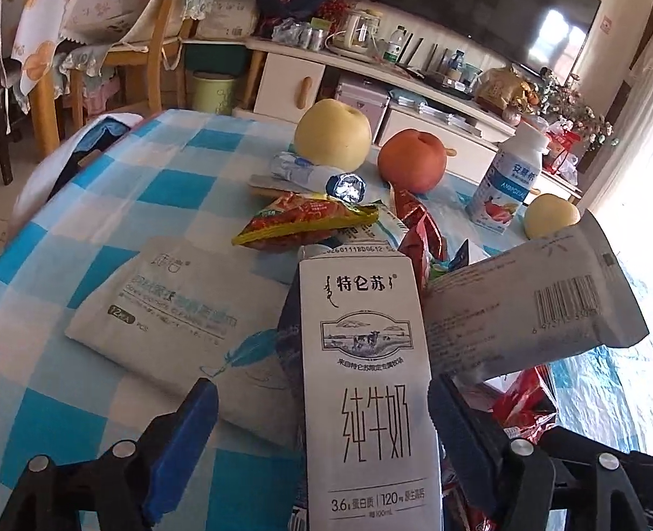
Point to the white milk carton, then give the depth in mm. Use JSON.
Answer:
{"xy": [366, 390], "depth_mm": 117}

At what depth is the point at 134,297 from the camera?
0.163m

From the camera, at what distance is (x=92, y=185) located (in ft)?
0.771

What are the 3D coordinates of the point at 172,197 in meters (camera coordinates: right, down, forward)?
(-0.128, -0.059, 0.253)

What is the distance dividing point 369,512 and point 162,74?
1795 mm

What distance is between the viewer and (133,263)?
0.591 ft

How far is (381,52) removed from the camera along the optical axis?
4.246ft

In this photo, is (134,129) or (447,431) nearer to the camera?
(447,431)

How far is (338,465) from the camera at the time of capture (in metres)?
0.102

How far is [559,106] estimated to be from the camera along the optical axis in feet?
4.286

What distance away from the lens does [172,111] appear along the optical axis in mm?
388

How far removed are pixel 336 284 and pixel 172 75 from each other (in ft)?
5.553

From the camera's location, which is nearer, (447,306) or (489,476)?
(489,476)

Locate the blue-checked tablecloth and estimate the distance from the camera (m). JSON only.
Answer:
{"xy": [75, 212], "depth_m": 0.209}

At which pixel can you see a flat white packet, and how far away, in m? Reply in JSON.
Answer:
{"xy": [156, 309], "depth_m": 0.162}

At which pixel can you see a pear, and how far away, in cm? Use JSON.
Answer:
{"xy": [334, 134], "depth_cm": 30.0}

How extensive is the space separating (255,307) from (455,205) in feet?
0.993

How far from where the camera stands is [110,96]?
1340mm

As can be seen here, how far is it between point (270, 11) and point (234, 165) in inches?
49.70

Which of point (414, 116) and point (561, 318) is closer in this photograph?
point (561, 318)

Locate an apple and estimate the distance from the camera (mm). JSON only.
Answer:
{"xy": [412, 161], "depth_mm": 333}

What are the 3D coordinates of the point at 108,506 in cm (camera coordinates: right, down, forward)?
(-4.3, 4.6, 4.1)
